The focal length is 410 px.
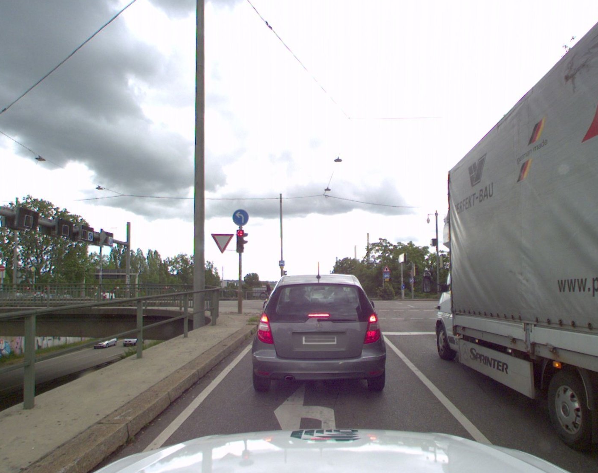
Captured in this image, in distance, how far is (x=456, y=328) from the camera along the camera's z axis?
6062mm

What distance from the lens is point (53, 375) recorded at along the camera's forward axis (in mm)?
36899

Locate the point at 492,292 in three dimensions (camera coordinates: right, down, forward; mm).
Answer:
(2244, 642, 4606)

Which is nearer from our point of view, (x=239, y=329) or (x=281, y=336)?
(x=281, y=336)

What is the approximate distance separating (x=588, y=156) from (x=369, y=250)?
70775 millimetres

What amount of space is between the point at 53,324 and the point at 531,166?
20.2 meters

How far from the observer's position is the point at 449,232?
6805 mm

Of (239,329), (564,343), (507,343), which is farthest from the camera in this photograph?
(239,329)

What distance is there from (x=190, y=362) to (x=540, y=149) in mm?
5430

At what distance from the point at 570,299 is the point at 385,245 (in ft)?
241

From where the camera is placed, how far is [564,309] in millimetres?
3224

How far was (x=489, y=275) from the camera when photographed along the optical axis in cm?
462

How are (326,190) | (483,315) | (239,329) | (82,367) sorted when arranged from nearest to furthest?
(483,315) → (239,329) → (326,190) → (82,367)

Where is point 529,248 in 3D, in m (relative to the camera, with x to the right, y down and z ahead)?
(2.18, 0.12, 3.78)

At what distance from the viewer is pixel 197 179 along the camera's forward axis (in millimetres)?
12202

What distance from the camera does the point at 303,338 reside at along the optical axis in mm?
5162

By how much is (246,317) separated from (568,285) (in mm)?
11516

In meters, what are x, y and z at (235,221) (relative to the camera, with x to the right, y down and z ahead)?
(-2.33, -0.50, 15.71)

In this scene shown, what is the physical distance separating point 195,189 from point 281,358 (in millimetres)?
8081

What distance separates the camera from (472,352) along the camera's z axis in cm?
556

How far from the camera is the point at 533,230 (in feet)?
12.3

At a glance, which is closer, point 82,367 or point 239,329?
point 239,329

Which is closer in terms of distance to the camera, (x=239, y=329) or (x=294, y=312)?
(x=294, y=312)
